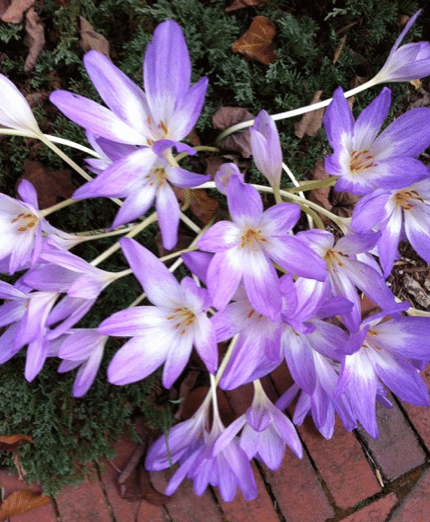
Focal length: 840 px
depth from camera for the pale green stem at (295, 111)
35.1 in
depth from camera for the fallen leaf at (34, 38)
40.7 in
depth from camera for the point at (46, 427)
41.4 in
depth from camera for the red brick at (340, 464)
43.5 in
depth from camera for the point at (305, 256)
28.6 in
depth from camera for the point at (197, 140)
41.8 in
